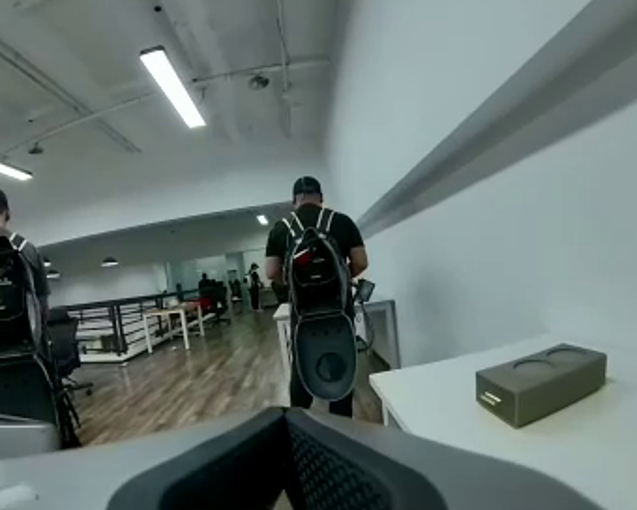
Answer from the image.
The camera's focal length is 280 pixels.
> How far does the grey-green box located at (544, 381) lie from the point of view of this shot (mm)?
Its depth is about 388 mm.
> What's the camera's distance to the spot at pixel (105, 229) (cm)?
389.1 cm, roughly.
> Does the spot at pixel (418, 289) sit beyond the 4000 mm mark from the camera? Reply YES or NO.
NO
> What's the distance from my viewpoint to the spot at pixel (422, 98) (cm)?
Roughly 111.6 cm from the viewpoint.
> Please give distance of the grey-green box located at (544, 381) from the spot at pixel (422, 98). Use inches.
Close to 45.0 in.
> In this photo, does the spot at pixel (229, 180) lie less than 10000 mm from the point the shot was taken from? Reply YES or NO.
YES
